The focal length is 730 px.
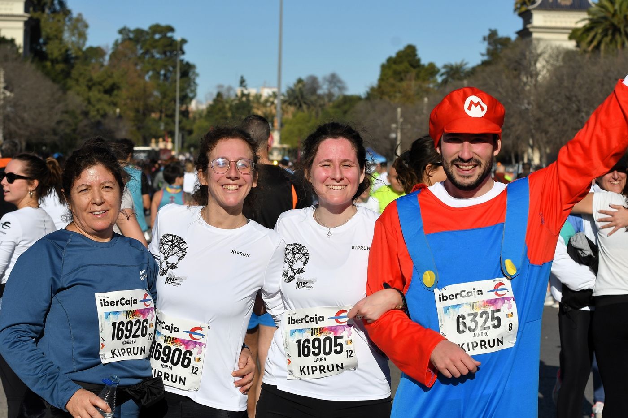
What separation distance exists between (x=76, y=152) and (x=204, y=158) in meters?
0.74

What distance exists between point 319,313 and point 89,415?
1177mm

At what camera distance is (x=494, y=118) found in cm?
312

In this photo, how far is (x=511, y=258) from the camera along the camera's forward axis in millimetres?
2977

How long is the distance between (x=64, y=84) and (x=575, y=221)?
220 ft

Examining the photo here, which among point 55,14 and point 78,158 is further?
point 55,14

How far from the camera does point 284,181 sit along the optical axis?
19.7 feet

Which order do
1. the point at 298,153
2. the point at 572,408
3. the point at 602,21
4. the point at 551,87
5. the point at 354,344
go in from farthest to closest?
the point at 602,21, the point at 551,87, the point at 572,408, the point at 298,153, the point at 354,344

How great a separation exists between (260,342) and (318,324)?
184 centimetres

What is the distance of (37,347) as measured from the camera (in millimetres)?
3055

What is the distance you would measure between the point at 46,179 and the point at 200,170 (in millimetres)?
2039

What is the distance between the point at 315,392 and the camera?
3598 mm

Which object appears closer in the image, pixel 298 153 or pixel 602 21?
pixel 298 153

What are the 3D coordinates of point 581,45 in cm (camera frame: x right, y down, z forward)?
(2036, -1242, 5528)

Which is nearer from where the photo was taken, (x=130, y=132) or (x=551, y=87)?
(x=551, y=87)

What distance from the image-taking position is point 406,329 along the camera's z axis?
2971mm

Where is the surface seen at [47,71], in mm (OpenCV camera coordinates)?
(-22846, -11779, 62344)

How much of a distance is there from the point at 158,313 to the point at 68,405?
77 centimetres

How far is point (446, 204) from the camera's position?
10.3 feet

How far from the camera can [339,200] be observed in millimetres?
3705

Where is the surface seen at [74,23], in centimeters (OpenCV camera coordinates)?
(-2271, -1763, 6881)

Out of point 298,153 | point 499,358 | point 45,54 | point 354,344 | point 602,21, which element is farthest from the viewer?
point 45,54

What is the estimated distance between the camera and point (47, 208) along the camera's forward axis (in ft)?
22.5
